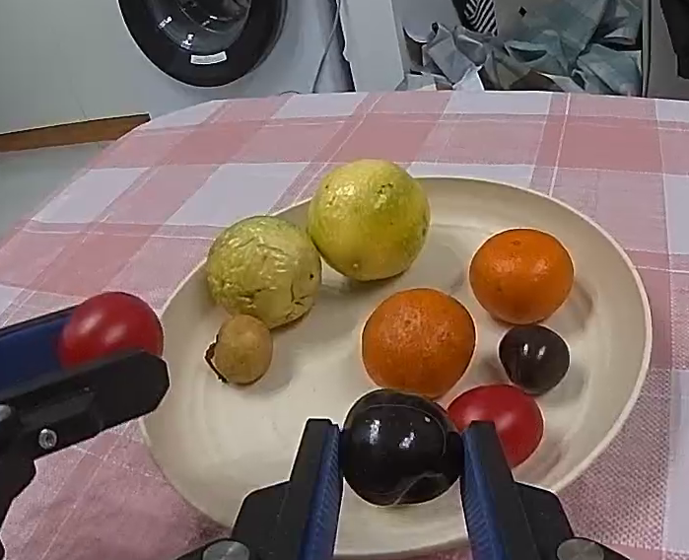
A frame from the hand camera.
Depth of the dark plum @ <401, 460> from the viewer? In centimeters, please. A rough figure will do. 11 cm.
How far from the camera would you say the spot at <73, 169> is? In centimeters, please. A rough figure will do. 184 cm.
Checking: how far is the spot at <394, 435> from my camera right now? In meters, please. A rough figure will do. 0.11 m.
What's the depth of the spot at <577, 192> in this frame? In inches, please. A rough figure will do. 12 in.
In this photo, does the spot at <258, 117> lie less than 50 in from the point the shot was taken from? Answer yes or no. Yes.
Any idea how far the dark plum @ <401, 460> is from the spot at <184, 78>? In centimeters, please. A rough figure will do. 149 cm.
